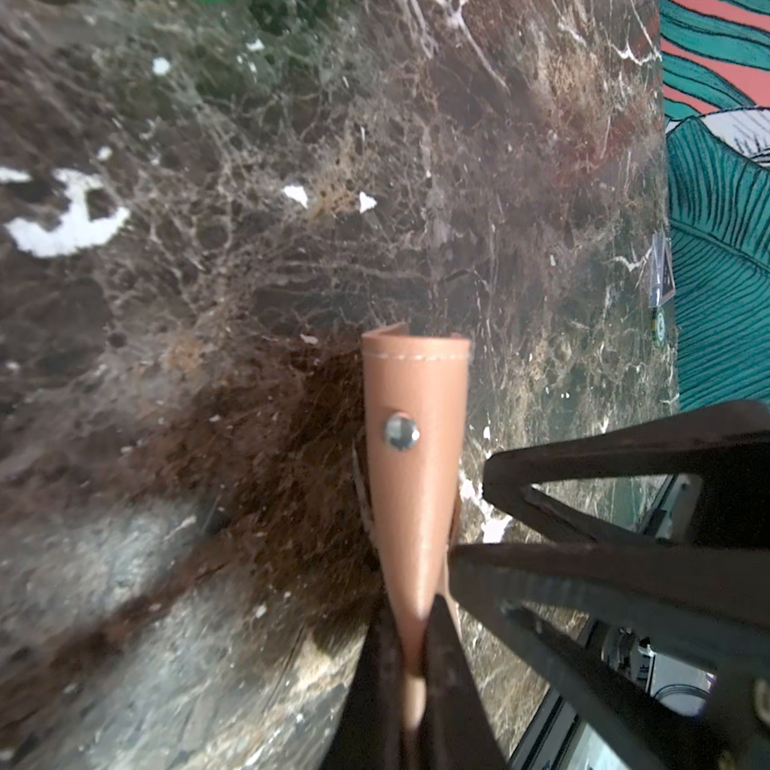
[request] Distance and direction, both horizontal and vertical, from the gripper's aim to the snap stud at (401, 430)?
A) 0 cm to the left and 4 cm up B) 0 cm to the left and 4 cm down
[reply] A) 0 cm to the left and 4 cm up
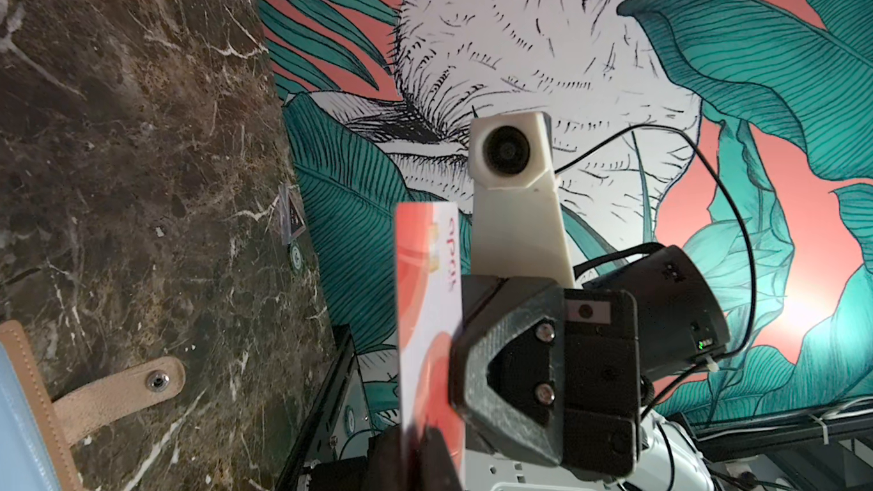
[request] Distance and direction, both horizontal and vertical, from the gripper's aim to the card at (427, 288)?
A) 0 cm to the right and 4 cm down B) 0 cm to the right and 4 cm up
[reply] B) 0 cm to the right and 4 cm up
